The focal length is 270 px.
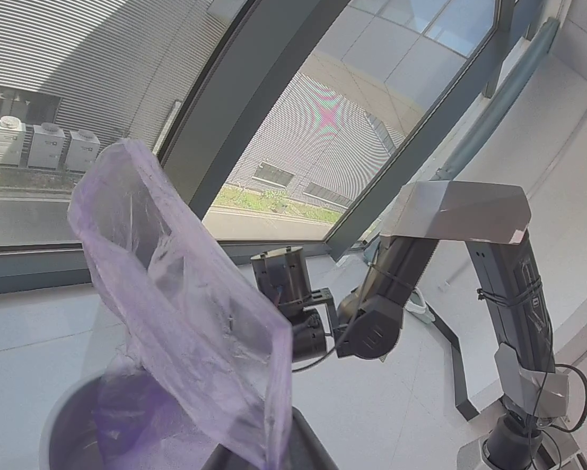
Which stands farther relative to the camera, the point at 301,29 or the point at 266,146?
the point at 266,146

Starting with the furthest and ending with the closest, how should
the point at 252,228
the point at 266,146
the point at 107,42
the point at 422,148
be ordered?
the point at 422,148, the point at 252,228, the point at 266,146, the point at 107,42

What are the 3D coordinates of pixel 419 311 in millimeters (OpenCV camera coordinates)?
(1096, 633, 2232)

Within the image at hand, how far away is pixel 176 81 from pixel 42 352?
623mm

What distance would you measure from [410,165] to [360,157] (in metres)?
0.50

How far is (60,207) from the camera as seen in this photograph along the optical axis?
49.1 centimetres

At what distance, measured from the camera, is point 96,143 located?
1.566 feet

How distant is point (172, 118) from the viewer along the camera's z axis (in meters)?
0.58

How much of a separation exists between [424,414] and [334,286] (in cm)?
84.2

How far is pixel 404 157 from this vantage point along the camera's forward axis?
174.8 centimetres

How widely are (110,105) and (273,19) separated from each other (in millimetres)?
356

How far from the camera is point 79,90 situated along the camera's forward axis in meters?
0.39

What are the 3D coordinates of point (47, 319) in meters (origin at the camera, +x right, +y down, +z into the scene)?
(-0.519, 0.167, 0.432)

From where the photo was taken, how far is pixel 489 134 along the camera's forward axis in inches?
83.28

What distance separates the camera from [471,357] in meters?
1.88

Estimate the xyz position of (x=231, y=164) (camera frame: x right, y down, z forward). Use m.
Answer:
(-0.130, -0.152, 0.579)

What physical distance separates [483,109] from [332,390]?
266.1 centimetres

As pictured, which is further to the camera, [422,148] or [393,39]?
[422,148]

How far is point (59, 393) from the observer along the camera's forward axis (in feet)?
1.13

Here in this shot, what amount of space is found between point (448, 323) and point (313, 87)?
2.59 m

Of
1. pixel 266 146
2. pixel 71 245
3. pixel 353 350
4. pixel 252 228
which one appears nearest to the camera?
pixel 353 350

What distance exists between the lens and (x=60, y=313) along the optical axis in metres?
0.46

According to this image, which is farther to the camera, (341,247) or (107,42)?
(341,247)
